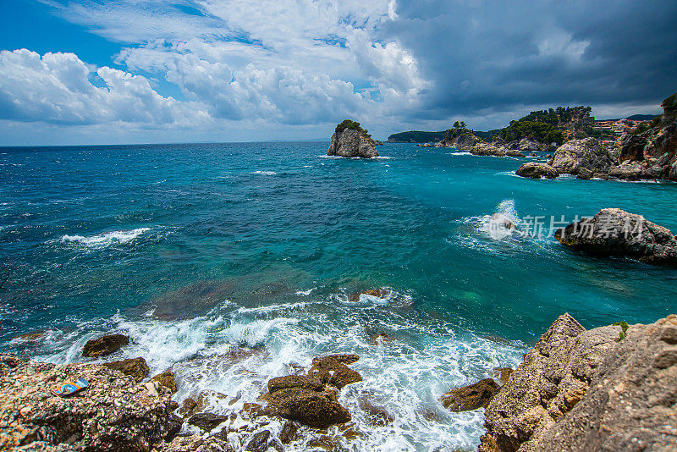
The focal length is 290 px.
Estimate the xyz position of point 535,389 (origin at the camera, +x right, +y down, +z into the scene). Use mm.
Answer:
(5810, 4835, 8648)

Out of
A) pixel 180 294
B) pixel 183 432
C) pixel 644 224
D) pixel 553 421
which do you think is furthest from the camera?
pixel 644 224

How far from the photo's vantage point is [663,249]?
2159 cm

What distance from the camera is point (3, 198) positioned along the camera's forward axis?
4591 centimetres

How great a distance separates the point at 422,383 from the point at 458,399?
1416 mm

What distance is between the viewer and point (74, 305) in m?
17.4

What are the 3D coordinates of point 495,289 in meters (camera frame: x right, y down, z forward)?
(10.17, 4.14, 18.97)

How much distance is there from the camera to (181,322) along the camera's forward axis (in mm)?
15891

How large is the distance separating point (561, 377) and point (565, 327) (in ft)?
7.76

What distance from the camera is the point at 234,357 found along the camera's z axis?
528 inches

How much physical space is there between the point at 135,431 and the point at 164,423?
37.0 inches

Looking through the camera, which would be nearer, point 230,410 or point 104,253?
point 230,410

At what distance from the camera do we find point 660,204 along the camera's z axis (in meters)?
39.8

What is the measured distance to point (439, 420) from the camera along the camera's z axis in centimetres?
1016

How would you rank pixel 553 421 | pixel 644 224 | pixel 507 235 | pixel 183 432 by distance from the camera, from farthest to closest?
pixel 507 235
pixel 644 224
pixel 183 432
pixel 553 421

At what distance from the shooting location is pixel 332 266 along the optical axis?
2284 centimetres

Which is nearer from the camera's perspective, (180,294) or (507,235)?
(180,294)

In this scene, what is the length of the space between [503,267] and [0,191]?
7848 centimetres

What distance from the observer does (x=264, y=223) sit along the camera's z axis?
34.4 metres

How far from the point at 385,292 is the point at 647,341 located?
1421cm

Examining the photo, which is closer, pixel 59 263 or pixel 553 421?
pixel 553 421

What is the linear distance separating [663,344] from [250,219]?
34950 mm

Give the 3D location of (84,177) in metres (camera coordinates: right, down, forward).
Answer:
(-61.16, -11.70, 70.44)
